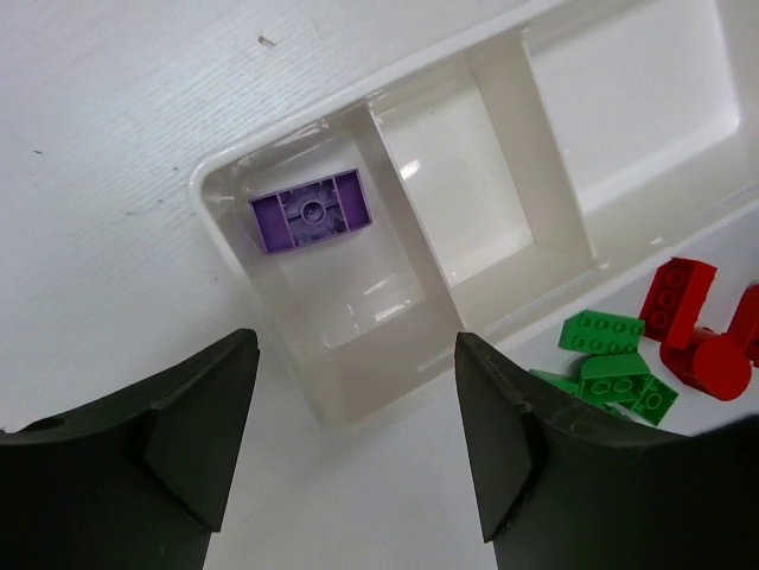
Query: When the long red lego at <681, 284> is pulled away from the purple lego at <299, 216>, which side of the long red lego at <681, 284> goes last, left or right?
Result: Left.
Query: To find the long red lego at <681, 284> in the image after spotting the purple lego at <299, 216>, should I look left or right?
Result: Right.
